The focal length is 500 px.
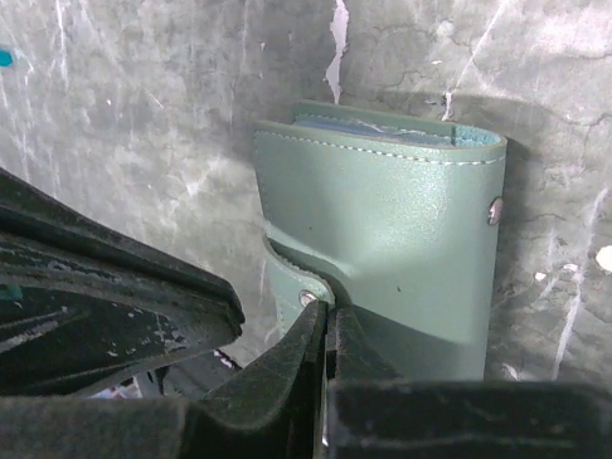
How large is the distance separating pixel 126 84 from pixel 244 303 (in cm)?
11.3

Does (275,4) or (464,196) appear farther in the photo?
(275,4)

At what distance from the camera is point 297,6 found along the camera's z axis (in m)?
0.144

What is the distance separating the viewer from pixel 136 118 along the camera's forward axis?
0.240m

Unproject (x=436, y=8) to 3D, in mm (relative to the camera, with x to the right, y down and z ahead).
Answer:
(30, -51, 114)

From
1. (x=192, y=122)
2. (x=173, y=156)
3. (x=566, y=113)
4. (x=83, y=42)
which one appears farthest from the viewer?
(x=83, y=42)

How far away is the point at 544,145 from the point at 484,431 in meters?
0.091

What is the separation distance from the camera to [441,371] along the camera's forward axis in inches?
5.19

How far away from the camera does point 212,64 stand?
18.3cm

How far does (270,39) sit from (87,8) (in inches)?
4.84

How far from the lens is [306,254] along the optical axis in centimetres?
15.1

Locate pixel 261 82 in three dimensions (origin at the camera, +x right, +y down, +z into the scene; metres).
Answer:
(-0.014, -0.048, 0.167)

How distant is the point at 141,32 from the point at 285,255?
11.7 centimetres

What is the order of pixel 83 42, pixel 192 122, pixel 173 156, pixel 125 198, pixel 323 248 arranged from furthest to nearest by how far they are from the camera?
1. pixel 125 198
2. pixel 83 42
3. pixel 173 156
4. pixel 192 122
5. pixel 323 248

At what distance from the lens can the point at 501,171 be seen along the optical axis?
0.351ft

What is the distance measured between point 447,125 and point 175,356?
0.294 ft

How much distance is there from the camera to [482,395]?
33 millimetres

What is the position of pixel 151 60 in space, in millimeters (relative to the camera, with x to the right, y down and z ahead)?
(-62, -69, 211)

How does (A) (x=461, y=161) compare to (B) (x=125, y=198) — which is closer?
(A) (x=461, y=161)

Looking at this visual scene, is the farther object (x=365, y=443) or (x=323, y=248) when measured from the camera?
(x=323, y=248)

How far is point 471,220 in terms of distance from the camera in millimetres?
109

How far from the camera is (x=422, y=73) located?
0.122 m

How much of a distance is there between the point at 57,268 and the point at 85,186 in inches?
9.05
